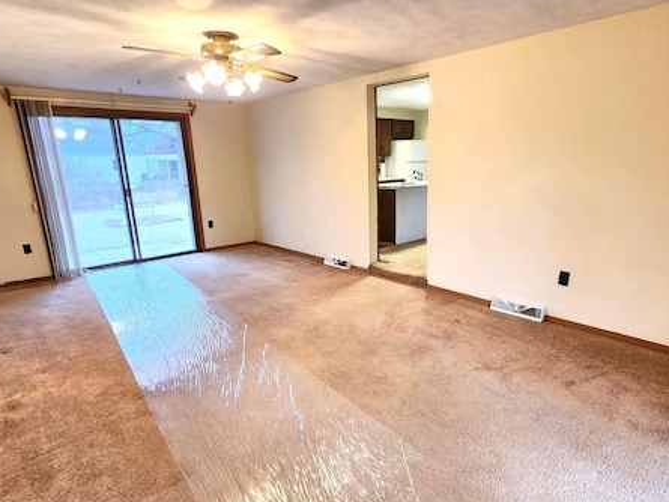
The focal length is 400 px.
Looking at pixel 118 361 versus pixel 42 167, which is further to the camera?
pixel 42 167

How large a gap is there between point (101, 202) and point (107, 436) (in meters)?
4.31

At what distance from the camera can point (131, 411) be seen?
2.29 meters

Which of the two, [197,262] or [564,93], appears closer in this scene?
[564,93]

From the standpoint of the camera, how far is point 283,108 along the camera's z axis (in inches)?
217

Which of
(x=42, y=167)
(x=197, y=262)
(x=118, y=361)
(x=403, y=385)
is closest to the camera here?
(x=403, y=385)

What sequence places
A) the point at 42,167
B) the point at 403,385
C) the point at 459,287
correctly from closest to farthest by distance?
the point at 403,385, the point at 459,287, the point at 42,167

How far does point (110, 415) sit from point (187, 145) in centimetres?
450

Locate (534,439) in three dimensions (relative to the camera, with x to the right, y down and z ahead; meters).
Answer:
(0.98, 0.92, 1.86)

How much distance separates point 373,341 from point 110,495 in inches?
70.6

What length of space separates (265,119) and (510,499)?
18.0 ft

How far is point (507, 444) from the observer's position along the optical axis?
1.84m

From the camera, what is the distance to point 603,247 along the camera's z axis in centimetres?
277

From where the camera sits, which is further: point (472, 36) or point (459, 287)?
point (459, 287)

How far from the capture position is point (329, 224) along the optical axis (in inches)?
205

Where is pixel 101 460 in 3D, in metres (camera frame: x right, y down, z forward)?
(-1.07, 0.98, 1.91)

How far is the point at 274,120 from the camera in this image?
18.8 ft

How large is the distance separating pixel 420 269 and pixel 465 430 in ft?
8.63

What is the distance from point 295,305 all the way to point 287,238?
240 centimetres

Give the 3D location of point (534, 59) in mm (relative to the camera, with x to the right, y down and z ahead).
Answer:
(1496, -1426, 2905)

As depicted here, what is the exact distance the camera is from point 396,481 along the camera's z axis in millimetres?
1667

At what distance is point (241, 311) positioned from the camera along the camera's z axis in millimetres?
3707

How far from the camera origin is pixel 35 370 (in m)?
2.82
